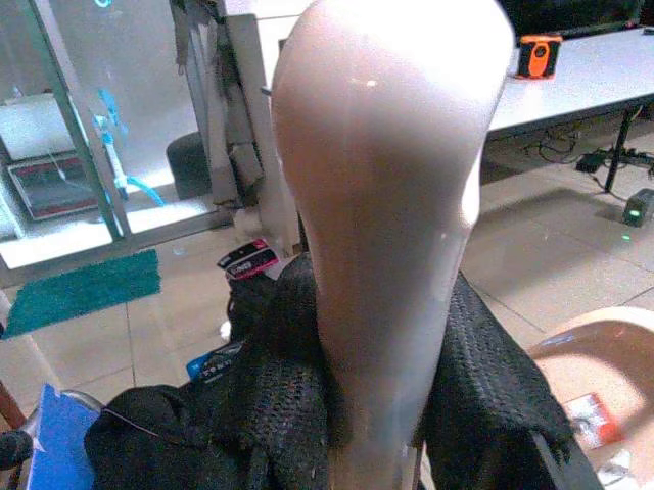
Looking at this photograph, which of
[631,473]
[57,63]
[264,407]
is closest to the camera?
[264,407]

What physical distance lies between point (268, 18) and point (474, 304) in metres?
1.348

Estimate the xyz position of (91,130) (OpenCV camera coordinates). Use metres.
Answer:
(-0.857, -0.424, 1.485)

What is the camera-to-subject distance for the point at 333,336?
0.062m

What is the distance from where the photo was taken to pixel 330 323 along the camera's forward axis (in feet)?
0.200

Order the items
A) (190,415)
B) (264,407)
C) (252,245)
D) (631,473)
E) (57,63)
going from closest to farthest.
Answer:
(264,407), (631,473), (190,415), (252,245), (57,63)

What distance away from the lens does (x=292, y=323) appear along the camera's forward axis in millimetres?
65

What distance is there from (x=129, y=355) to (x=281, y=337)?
1277 millimetres

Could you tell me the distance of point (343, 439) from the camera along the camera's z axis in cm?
7.0

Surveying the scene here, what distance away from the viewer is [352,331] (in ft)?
0.195

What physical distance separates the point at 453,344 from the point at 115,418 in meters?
0.711

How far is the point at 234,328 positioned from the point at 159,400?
0.281m

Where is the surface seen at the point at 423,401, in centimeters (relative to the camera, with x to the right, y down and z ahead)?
(1.4, 2.4, 6.5)

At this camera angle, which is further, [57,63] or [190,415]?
[57,63]

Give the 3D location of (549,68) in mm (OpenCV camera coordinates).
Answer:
(456, -375, 864)

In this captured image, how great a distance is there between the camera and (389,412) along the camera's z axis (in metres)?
0.065

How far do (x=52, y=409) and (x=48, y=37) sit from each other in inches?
47.63

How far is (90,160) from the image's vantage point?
153.9 cm

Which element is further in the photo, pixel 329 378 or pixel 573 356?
pixel 573 356

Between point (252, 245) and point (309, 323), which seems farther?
point (252, 245)

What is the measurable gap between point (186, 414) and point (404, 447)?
0.690 m

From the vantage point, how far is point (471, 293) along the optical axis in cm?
7.2

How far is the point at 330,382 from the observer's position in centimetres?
6.5
